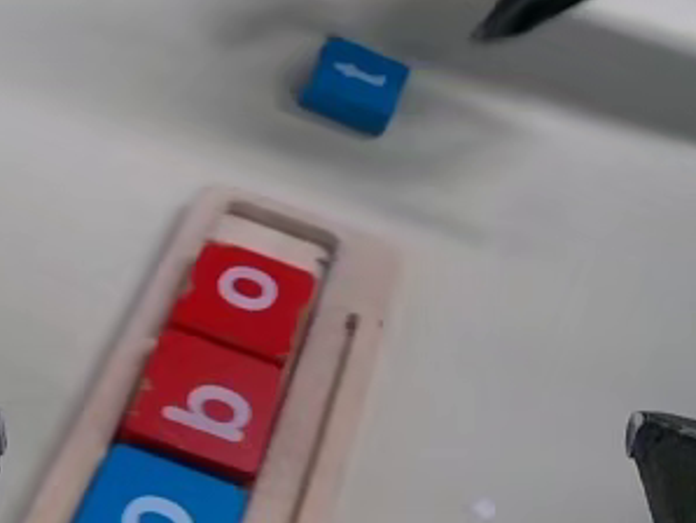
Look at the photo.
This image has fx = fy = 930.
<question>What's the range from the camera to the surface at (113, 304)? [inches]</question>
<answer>about 9.0 in</answer>
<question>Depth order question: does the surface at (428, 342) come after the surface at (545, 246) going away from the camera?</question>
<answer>nope</answer>
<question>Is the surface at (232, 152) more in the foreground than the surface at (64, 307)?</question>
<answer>nope</answer>
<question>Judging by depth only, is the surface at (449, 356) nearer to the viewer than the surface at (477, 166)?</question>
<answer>yep</answer>
